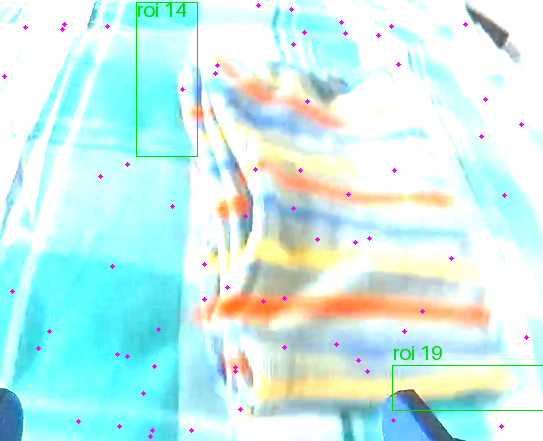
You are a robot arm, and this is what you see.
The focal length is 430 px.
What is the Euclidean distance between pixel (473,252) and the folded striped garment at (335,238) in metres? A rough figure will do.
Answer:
Approximately 0.12 m
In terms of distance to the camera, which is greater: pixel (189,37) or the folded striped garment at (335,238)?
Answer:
Pixel (189,37)
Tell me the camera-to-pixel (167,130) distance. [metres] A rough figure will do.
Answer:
Approximately 0.28 m
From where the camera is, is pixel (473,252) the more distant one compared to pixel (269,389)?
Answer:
Yes
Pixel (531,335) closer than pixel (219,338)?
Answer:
No
